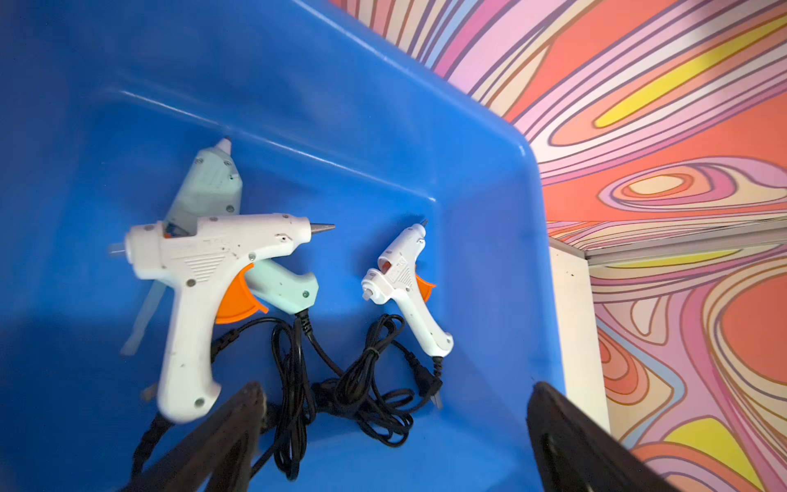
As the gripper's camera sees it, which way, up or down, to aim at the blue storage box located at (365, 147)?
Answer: up
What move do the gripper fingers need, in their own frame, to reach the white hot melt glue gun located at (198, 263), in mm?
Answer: 120 mm left, 1 mm up, 82 mm forward
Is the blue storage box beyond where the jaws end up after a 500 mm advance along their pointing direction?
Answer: no
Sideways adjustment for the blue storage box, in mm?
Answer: 30 mm left
